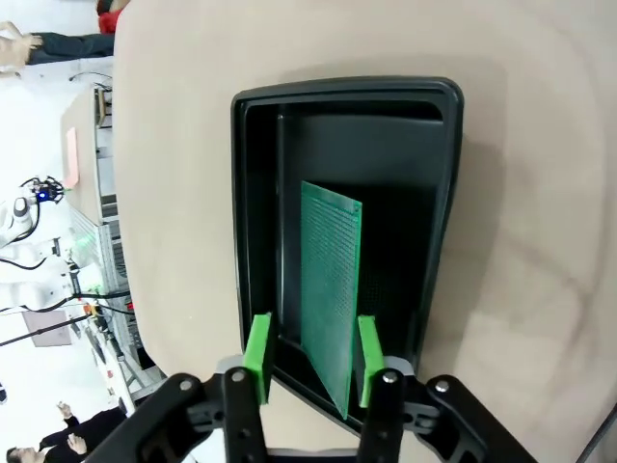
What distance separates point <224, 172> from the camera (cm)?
27.0 centimetres
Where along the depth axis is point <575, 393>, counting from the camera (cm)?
11.8 centimetres
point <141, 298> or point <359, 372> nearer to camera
point <359, 372>
